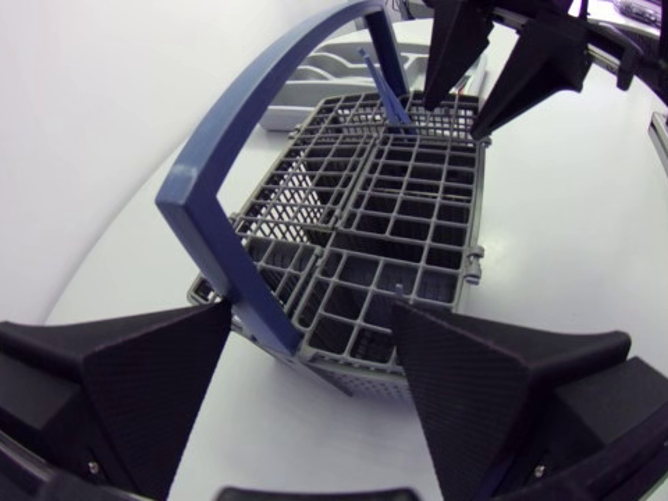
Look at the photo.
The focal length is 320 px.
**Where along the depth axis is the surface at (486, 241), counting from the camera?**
Roughly 273 mm

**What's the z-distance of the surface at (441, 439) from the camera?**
Roughly 70 mm

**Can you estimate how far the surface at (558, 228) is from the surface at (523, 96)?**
Roughly 181 mm

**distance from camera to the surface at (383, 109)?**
Roughly 220 mm

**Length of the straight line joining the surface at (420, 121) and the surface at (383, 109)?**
Roughly 32 mm

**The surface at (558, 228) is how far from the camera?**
Roughly 253 mm

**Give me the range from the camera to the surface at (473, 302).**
Roughly 243 mm

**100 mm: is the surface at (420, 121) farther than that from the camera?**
Yes

